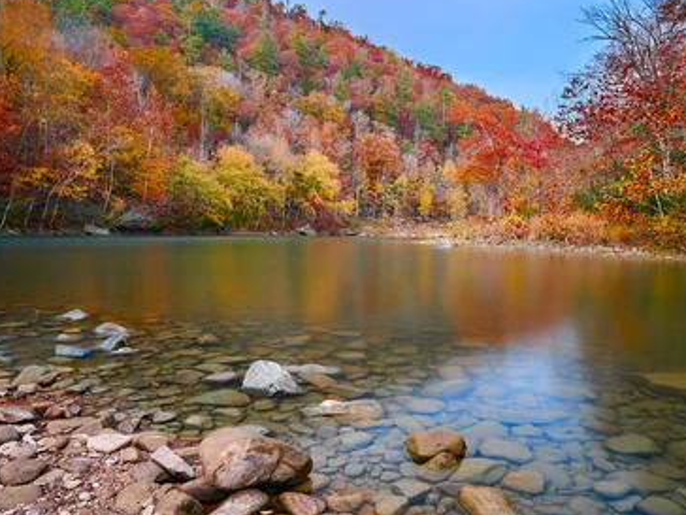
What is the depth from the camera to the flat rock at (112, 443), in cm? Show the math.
Opposite edges: (86, 441), (131, 441)
True span across the view: about 25.4 cm
Span in the image = 131 - 86 = 45 px
Focal length: about 490 px
Distance = focal length * true span / span in the image = 490 * 25.4 / 45 = 276.6 cm
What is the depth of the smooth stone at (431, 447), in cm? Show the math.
Opposite edges: (405, 448), (465, 441)
True span across the view: about 35.5 cm
Span in the image = sqrt((465 - 405)^2 + (448 - 441)^2) = 60 px
Distance = focal length * true span / span in the image = 490 * 35.5 / 60 = 289.9 cm
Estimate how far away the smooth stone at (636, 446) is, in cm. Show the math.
Opposite edges: (604, 444), (656, 444)
True span across the view: about 31.9 cm
Span in the image = 656 - 604 = 52 px
Distance = focal length * true span / span in the image = 490 * 31.9 / 52 = 300.6 cm
